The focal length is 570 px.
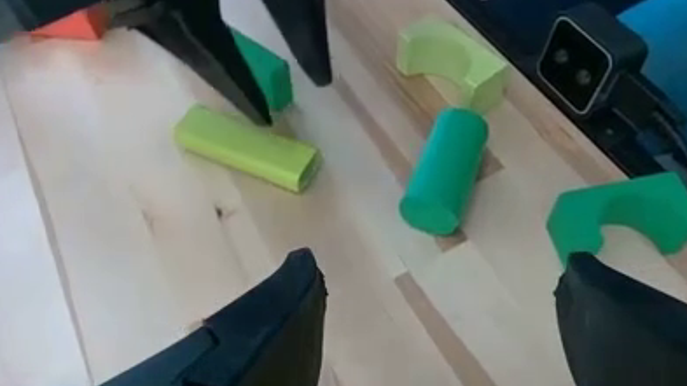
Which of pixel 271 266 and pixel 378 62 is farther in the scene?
pixel 378 62

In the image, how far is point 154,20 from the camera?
0.236 metres

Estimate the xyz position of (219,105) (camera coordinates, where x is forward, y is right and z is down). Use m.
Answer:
(0.330, -0.070, -0.050)

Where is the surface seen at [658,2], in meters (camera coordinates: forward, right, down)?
(0.726, 0.425, -0.258)

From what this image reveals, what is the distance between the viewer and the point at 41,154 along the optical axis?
0.313 m

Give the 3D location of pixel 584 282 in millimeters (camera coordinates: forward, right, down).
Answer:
(89, 39, 14)

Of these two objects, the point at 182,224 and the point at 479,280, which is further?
the point at 182,224

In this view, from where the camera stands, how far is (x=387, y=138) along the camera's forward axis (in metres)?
0.313

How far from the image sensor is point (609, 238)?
271 mm

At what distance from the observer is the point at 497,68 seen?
30.0 cm

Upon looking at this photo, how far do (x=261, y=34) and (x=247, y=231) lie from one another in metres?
0.147

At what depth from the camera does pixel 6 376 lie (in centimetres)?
24.5

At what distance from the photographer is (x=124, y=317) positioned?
0.848 ft

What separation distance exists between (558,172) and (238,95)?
0.169 m

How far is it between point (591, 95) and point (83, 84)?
29.0 cm

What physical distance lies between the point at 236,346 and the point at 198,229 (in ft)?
0.726

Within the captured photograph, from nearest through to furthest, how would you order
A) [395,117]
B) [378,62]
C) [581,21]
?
[581,21], [395,117], [378,62]

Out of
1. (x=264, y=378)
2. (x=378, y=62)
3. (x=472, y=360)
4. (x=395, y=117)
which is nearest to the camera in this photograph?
(x=264, y=378)

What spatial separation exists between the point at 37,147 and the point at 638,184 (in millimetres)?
309

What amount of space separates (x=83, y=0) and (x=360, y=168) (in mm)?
154

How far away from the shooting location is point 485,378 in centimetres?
23.6

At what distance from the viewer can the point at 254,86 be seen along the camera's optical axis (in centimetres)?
25.3

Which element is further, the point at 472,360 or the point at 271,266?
the point at 271,266
